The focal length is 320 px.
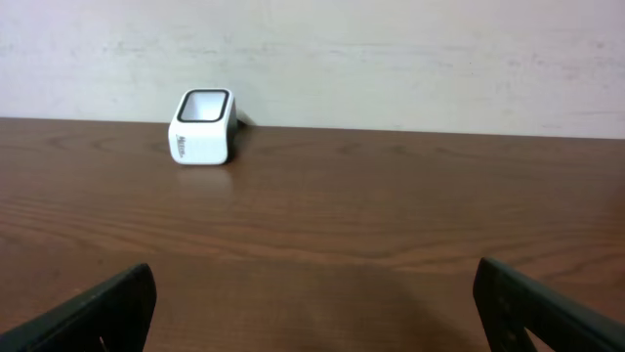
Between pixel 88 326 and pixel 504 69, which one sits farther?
pixel 504 69

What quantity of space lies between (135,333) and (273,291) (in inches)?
8.31

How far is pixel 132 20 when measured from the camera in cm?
53.7

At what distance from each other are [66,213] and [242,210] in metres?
0.217

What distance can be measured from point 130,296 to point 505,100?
0.616 metres

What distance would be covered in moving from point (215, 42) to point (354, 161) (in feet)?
1.032

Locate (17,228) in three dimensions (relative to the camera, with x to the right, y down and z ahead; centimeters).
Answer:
(-33.9, 6.2, 36.3)

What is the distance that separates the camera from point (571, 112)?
1.759ft

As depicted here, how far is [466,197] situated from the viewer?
0.407 metres

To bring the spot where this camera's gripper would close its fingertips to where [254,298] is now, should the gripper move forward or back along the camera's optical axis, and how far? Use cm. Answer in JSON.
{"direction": "forward", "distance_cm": 18.4}

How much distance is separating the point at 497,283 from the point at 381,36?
0.499 m

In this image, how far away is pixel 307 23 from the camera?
0.512 m

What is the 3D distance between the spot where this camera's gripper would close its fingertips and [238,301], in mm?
206

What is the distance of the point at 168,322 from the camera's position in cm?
26.0

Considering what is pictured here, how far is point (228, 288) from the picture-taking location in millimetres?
288

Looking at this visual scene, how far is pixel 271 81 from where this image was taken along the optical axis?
1.854 feet

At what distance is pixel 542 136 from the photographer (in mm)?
563

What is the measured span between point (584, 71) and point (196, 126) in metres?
0.613

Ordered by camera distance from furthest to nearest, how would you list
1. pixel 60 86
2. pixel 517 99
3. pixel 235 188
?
pixel 60 86, pixel 517 99, pixel 235 188

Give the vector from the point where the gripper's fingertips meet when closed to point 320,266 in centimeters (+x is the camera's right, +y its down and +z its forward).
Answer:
(1.1, 5.5, 21.5)

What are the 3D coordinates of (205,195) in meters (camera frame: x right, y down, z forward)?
(-0.137, 0.027, 0.418)

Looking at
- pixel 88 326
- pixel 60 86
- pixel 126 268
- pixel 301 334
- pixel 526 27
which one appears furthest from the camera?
pixel 60 86

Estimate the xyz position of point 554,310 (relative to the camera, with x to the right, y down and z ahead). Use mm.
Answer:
(52, 29, 67)

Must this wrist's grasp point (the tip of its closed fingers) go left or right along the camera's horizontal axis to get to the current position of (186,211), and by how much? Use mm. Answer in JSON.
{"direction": "left", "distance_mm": 151}

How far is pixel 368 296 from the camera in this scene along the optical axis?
10.97 inches

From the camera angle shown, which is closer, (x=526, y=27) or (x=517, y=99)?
(x=526, y=27)

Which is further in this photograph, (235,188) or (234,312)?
(235,188)
